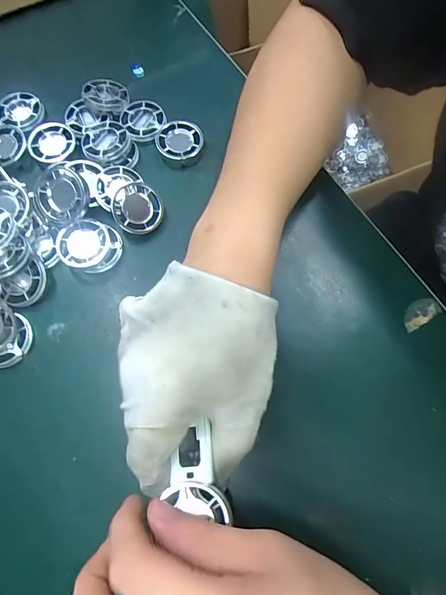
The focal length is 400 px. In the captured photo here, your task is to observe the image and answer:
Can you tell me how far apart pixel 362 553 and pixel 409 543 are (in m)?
0.030

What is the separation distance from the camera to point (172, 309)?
0.685ft

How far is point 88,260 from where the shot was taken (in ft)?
0.934

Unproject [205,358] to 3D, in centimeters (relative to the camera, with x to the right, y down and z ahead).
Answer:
(-0.9, 3.0, 19.5)

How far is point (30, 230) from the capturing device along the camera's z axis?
295 millimetres

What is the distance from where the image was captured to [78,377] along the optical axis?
27.3 centimetres

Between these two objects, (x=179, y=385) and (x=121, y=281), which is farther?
(x=121, y=281)

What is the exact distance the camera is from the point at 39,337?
28.0 centimetres

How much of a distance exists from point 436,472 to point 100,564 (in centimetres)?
20.6

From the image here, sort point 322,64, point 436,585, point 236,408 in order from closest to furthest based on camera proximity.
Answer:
point 236,408 → point 436,585 → point 322,64

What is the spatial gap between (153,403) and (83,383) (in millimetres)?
104

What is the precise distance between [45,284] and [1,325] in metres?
0.042

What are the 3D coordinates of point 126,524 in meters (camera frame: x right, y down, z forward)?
(-0.043, 0.100, 0.177)

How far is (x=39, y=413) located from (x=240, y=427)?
145mm

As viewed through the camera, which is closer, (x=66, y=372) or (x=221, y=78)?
(x=66, y=372)

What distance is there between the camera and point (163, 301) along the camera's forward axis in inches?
8.53

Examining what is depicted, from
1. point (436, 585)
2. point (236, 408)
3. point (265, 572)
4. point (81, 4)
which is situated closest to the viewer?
point (265, 572)

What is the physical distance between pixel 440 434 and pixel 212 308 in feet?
0.588

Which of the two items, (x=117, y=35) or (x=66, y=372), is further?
(x=117, y=35)

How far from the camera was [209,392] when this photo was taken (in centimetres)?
19.5

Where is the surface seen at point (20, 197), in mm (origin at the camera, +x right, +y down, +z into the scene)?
(-153, -75, 293)

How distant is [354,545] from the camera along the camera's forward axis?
0.242 metres

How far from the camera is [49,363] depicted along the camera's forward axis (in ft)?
0.902
